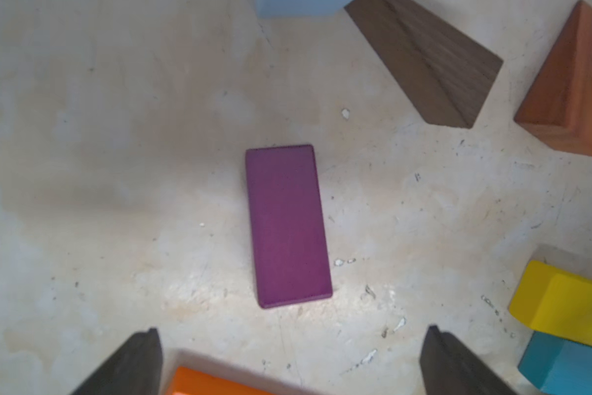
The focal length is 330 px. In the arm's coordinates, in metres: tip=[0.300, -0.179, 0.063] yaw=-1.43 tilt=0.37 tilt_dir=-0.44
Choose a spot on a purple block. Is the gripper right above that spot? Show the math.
Purple block: pixel (287, 225)
Where the gripper would land: (264, 280)
Offset right in the image: about 0.011 m
Offset up in the image: about 0.018 m
Image right, in the arm's axes = (cos(yaw), sin(yaw)) = (cos(-1.43), sin(-1.43)) = (0.140, -0.990)
Image up, in the arm's axes = (-sin(yaw), cos(yaw)) = (0.990, 0.140)
Move = offset right * image right + offset up * image up = 0.011 * (0.140, -0.990) + 0.018 * (0.990, 0.140) = (0.019, -0.008) m
Target = tip + move = (0.300, -0.179) + (0.019, -0.008) = (0.319, -0.187) m
Length of the move = sqrt(0.019^2 + (-0.008)^2) = 0.021 m
Lined up (within 0.02 m)? 0.021 >= 0.02, so no
